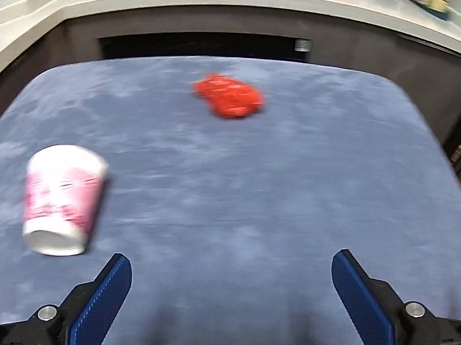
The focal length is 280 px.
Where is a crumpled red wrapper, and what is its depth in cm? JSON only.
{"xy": [230, 99], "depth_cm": 31.1}
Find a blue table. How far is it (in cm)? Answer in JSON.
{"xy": [274, 198], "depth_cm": 26.0}
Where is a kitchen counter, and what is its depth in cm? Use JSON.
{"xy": [388, 12], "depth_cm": 55.6}
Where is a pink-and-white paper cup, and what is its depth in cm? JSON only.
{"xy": [63, 194], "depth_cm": 19.6}
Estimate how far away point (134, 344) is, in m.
0.169
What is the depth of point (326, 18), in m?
0.591
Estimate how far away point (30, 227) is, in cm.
17.4
